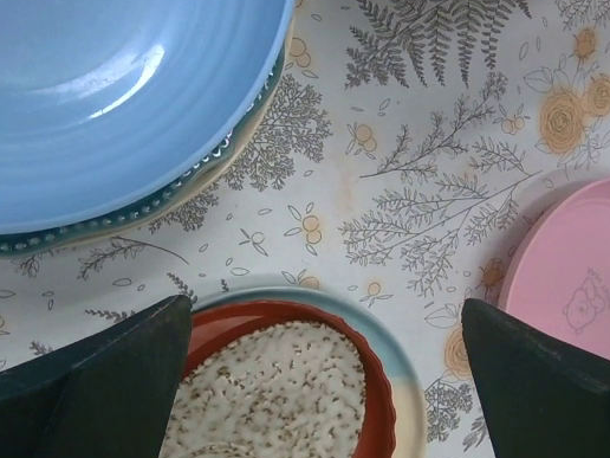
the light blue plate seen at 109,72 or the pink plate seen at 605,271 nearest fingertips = the light blue plate
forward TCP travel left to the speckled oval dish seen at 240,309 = 45 mm
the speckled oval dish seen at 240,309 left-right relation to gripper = left
